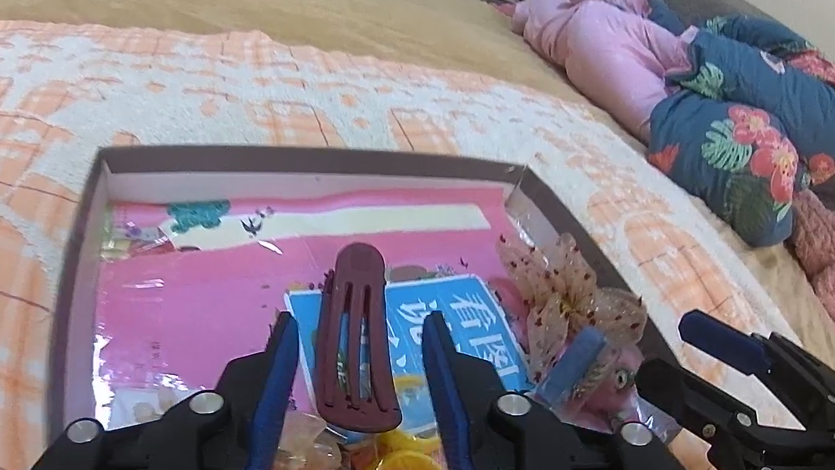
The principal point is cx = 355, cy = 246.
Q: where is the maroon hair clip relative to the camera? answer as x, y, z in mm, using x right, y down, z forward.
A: (1, 49, 178)
